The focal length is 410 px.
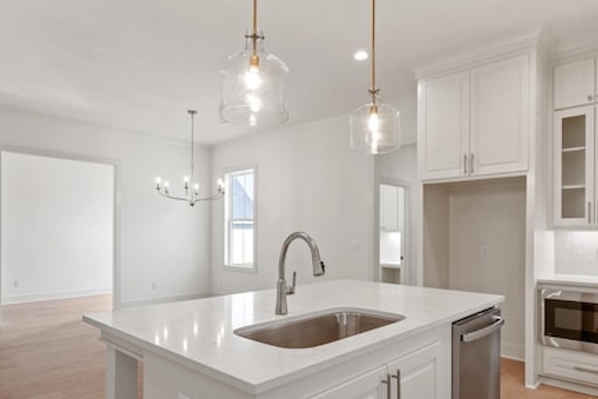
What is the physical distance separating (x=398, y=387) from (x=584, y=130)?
10.3ft

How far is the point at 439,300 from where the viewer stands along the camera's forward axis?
88.1 inches

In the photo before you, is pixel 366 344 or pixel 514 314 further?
pixel 514 314

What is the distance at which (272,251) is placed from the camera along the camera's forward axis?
21.1 ft

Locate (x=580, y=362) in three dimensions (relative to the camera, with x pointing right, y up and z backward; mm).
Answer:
(2283, -1324, -3139)

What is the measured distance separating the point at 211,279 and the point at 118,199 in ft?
7.32

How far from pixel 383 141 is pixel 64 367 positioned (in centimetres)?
355

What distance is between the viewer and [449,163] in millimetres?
3771

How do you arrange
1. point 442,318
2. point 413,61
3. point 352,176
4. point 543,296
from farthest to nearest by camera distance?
1. point 352,176
2. point 413,61
3. point 543,296
4. point 442,318

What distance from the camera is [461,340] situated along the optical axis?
6.33ft

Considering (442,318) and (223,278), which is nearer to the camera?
(442,318)

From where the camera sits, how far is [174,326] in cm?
163

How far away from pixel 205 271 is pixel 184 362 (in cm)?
657

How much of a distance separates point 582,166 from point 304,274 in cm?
370

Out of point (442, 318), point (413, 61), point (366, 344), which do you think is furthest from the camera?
point (413, 61)

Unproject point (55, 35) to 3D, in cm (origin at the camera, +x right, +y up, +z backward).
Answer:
(-200, 134, -352)

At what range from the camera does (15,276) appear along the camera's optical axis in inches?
287

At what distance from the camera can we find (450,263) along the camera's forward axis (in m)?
4.38

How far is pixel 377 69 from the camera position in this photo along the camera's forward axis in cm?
410

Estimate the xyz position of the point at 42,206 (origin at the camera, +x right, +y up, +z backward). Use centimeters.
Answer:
(-481, -16, -779)

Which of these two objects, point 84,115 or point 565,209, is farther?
point 84,115

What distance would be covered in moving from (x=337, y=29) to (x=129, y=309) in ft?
8.55

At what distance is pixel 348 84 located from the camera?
4.57 metres
